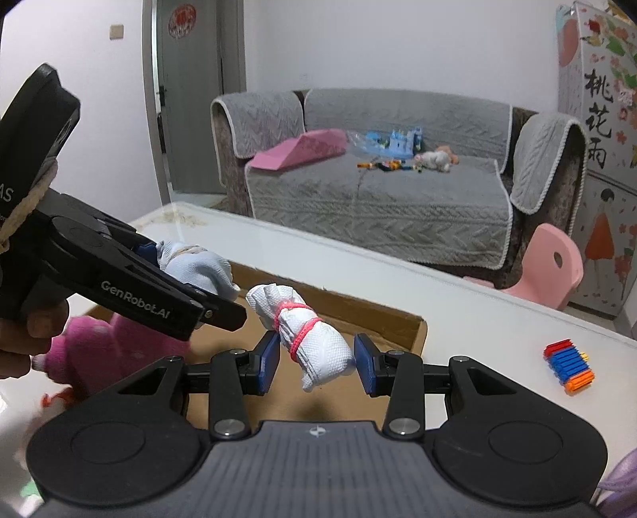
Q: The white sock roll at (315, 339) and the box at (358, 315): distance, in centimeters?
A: 16.4
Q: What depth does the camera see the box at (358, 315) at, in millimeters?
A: 287
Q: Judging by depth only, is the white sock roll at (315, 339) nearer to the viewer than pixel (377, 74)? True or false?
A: True
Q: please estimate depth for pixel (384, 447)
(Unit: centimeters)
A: 5.0
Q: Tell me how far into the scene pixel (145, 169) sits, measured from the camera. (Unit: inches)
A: 55.5
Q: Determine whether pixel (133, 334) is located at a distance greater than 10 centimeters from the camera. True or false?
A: True
